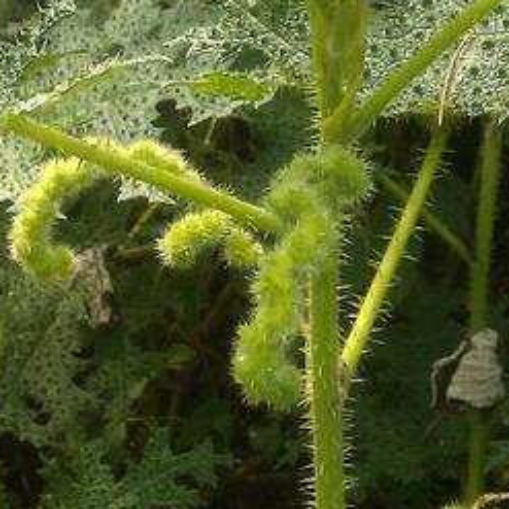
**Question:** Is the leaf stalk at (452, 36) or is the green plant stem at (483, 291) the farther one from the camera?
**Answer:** green plant stem

